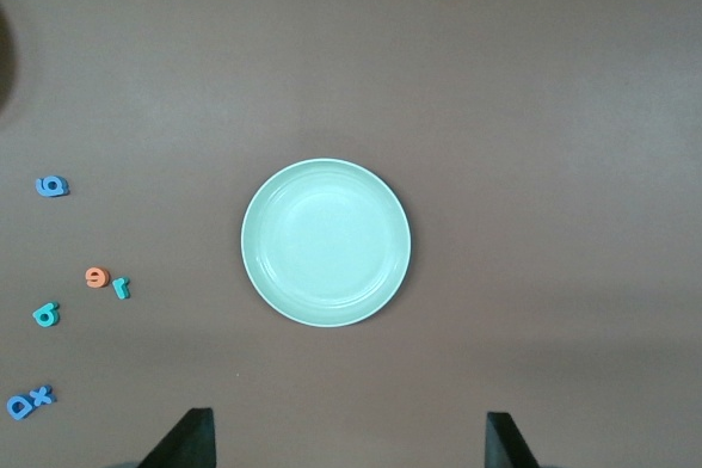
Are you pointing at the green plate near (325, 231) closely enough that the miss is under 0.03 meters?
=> no
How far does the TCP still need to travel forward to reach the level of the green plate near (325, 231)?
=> I'd say 401 millimeters.
